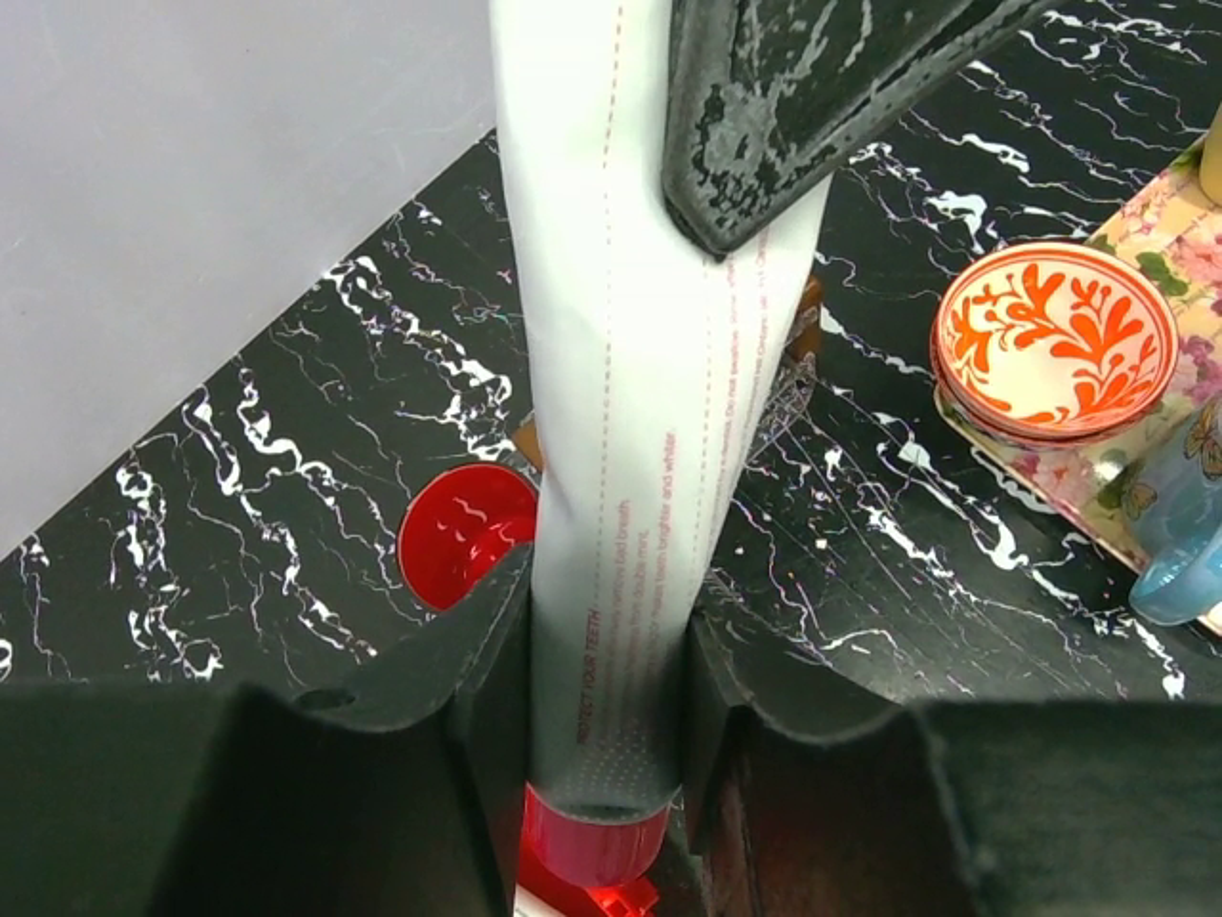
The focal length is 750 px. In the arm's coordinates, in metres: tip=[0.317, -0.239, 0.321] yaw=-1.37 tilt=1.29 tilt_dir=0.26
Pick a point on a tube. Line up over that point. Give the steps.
Tube: at (655, 342)
Spot straight below the gripper: (604, 562)
Error right in the picture ≈ 0.022 m
Error up in the picture ≈ 0.007 m
Picture right, in the arm's axes = (cos(yaw), sin(yaw)) = (cos(-1.37), sin(-1.37)) = (0.199, -0.980)
Picture up, in the arm's axes = (-sin(yaw), cos(yaw)) = (0.980, 0.199)
Move = error right × picture right + error up × picture up = 0.022 × (0.199, -0.980) + 0.007 × (0.980, 0.199) = (0.011, -0.020) m
Goal = tip + move = (0.317, -0.239) + (0.011, -0.020) = (0.328, -0.259) m
Distance to move = √(0.011² + (-0.020)²) = 0.023 m
Already lined up (within 0.02 m)? 0.023 ≥ 0.02, so no
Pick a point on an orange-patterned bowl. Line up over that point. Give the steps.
Orange-patterned bowl: at (1054, 335)
Spot straight below the gripper: (604, 562)
Error right in the picture ≈ 0.202 m
Error up in the picture ≈ 0.203 m
Picture right, in the arm's axes = (cos(yaw), sin(yaw)) = (cos(-1.37), sin(-1.37)) = (0.199, -0.980)
Picture up, in the arm's axes = (-sin(yaw), cos(yaw)) = (0.980, 0.199)
Move = error right × picture right + error up × picture up = 0.202 × (0.199, -0.980) + 0.203 × (0.980, 0.199) = (0.239, -0.158) m
Goal = tip + move = (0.317, -0.239) + (0.239, -0.158) = (0.556, -0.397) m
Distance to move = √(0.239² + (-0.158)²) = 0.287 m
Already lined up (within 0.02 m)? 0.287 ≥ 0.02, so no
